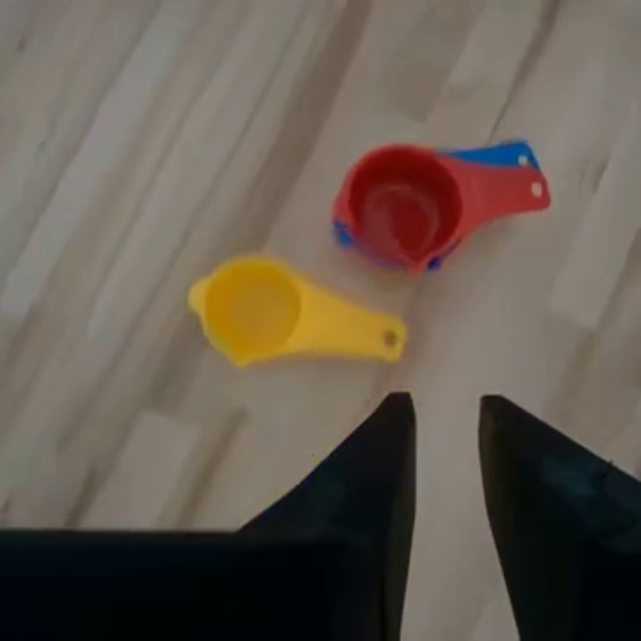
From the jaws, how far left or right is the yellow cup @ 269,314? Roughly is fine. Tell me briefly.
Answer:
Best guess: 10 cm left.
What is the depth gap between the gripper fingertips and the yellow cup @ 269,314, along the approach direction only? Roughly is fine. Tell me briefly.
Answer:
The yellow cup @ 269,314 is 27 cm ahead.
State the distance between the gripper fingertips and the red plastic cup @ 424,194. Roughly is fine. Tell me briefly.
Answer:
It measures 29 cm.
